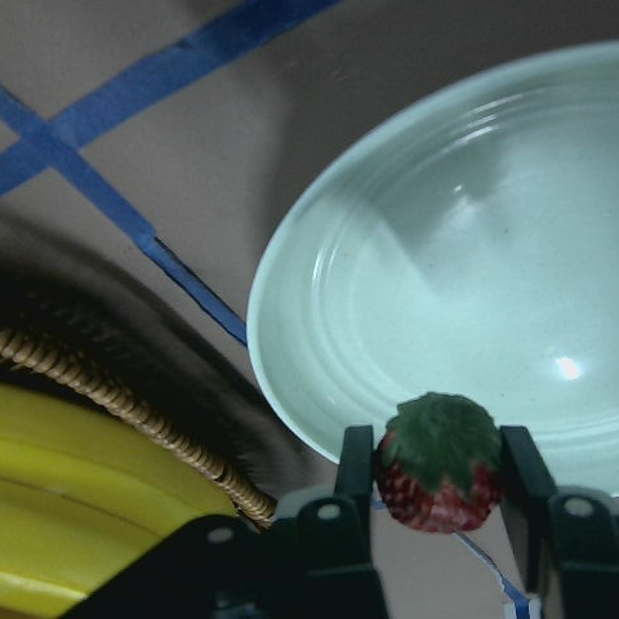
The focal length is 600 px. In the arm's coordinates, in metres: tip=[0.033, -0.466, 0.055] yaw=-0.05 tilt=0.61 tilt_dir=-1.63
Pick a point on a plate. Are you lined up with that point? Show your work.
Plate: at (559, 244)
Spot straight below the gripper: (432, 306)
Offset right in the image ≈ 0.037 m
Offset up in the image ≈ 0.025 m
Image right, in the arm's axes = (cos(yaw), sin(yaw)) = (cos(-0.05), sin(-0.05)) = (0.999, -0.050)
Image up, in the arm's axes = (-sin(yaw), cos(yaw)) = (0.050, 0.999)
Move = offset right × image right + offset up × image up = 0.037 × (0.999, -0.050) + 0.025 × (0.050, 0.999) = (0.038, 0.023) m
New position = tip + move = (0.033, -0.466) + (0.038, 0.023) = (0.071, -0.443) m
Length of the move = √(0.038² + 0.023²) = 0.044 m
Lined up (within 0.02 m)? 0.044 ≥ 0.02, so no
